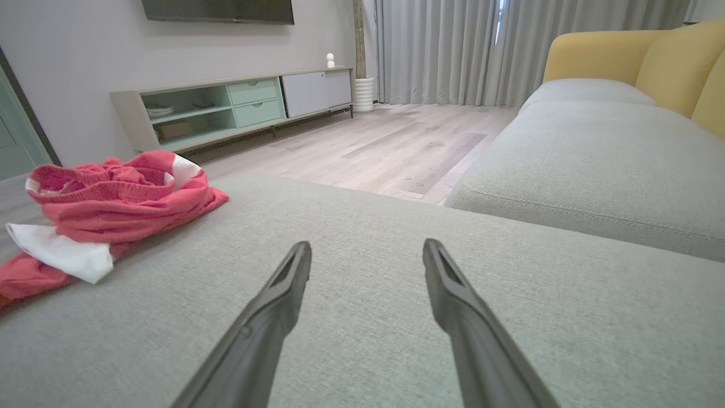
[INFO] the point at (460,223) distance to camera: 32 cm
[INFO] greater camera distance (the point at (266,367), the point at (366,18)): The point at (366,18)
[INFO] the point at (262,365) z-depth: 6 cm
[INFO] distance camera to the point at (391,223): 32 cm
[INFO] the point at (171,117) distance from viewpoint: 168 cm
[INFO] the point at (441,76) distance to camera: 337 cm
